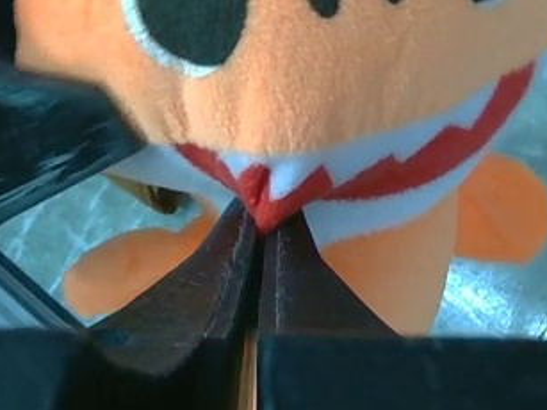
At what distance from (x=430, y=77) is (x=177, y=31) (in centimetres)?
4.2

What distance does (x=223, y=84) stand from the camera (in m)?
0.108

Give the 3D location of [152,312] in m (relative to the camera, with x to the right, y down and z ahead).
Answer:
(-0.015, 0.013, 0.086)

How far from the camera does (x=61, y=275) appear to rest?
0.541 m

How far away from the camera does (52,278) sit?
0.547m

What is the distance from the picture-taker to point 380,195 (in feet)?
0.432

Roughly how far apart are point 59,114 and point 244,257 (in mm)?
42

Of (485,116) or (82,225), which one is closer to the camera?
(485,116)

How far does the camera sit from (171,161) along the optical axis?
124 mm

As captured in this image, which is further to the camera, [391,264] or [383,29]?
[391,264]

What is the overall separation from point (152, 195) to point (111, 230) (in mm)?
85

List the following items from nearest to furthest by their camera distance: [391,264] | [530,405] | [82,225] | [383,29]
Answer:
1. [530,405]
2. [383,29]
3. [391,264]
4. [82,225]

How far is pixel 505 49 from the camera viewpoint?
11.9 centimetres

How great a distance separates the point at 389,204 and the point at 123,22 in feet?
0.200

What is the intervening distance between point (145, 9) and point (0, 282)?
522 mm

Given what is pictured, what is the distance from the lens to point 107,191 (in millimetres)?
511

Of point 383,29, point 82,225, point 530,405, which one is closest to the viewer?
point 530,405

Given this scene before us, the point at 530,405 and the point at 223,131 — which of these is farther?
the point at 223,131

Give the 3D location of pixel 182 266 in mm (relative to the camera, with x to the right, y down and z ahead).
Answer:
(-13, 9, 103)

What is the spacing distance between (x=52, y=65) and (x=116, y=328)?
60 millimetres

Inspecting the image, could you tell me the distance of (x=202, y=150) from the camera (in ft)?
0.381

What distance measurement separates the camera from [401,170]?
0.126 m

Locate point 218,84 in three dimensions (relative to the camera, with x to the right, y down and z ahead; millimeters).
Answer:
(-9, -19, 108)
